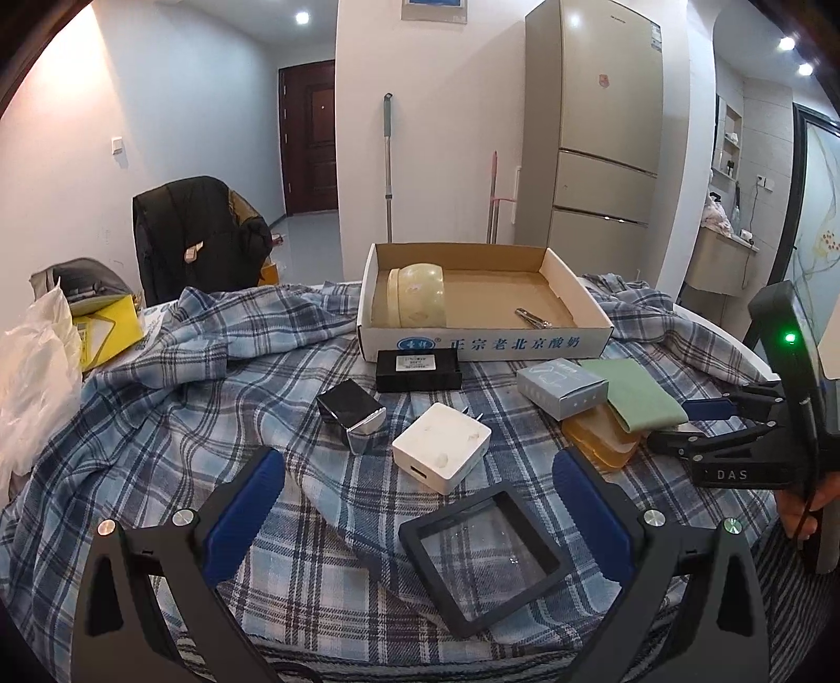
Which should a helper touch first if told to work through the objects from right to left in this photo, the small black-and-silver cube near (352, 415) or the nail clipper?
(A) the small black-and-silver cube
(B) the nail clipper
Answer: (B)
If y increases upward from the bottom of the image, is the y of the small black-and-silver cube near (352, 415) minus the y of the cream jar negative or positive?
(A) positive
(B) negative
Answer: (B)
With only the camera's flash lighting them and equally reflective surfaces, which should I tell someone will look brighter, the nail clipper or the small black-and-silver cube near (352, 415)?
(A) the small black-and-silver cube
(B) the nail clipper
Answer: (A)
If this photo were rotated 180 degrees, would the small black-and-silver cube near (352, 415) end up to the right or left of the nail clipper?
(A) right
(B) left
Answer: (A)
